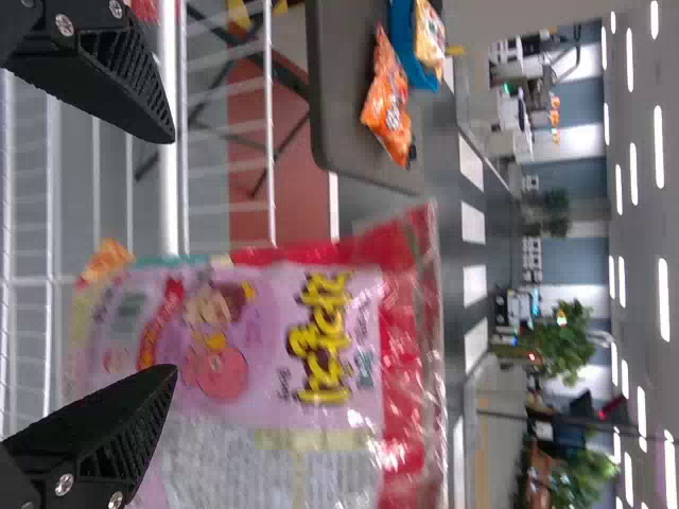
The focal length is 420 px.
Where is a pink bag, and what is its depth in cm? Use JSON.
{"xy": [266, 350], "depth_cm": 19.6}
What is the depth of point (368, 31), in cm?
110.0
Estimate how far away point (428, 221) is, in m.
0.210
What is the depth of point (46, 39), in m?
0.100
